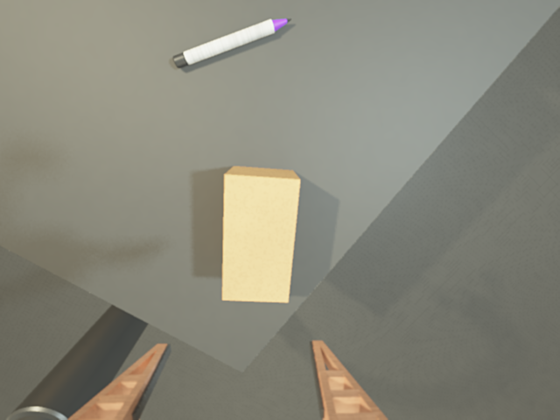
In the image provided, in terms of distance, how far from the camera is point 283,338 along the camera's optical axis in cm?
143.2

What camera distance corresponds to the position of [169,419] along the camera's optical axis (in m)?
1.554

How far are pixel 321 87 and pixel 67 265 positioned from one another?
352 mm

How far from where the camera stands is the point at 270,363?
1.477 meters

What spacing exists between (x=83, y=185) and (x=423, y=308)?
5.364 ft

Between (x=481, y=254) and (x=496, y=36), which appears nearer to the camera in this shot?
(x=496, y=36)

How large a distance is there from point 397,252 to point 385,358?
0.684m

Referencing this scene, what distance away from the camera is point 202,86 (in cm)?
25.6

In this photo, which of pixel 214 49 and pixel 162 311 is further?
pixel 162 311

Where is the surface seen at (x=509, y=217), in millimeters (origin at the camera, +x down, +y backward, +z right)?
(38, -1299, 1168)

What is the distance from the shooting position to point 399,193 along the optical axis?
1.234 meters

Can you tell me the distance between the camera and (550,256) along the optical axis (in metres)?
1.375

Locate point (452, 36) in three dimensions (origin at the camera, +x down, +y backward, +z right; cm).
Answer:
(-17.4, -25.5, 17.3)

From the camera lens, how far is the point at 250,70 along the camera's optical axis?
25.5 centimetres

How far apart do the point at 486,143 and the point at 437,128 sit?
1.226 meters

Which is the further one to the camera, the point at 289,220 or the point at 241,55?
the point at 241,55

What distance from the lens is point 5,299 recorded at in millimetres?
1281
